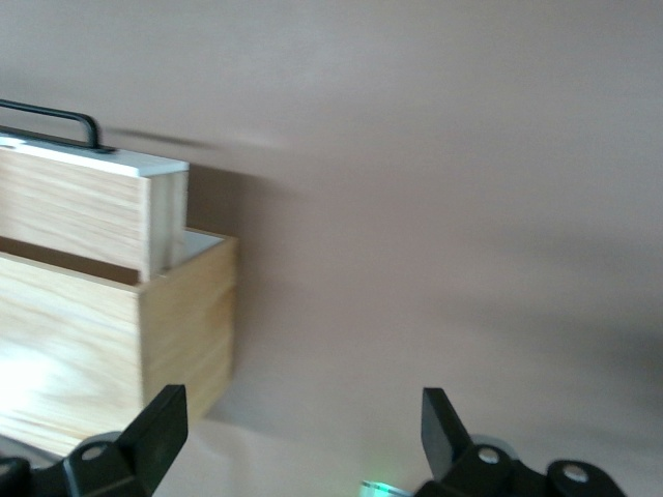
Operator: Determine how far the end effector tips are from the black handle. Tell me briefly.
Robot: Around 389 mm to the black handle.
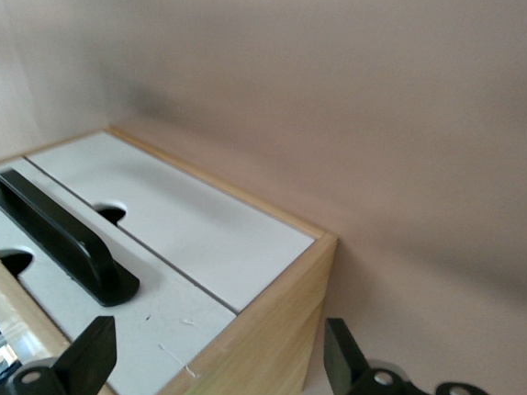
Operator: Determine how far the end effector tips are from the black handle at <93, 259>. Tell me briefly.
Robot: Around 110 mm to the black handle at <93, 259>.
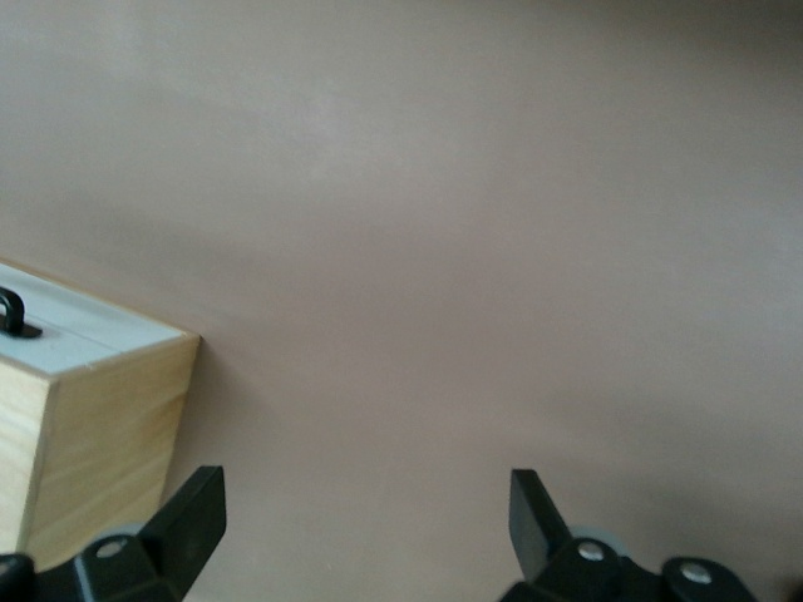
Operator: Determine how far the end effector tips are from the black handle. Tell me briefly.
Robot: Around 441 mm to the black handle.
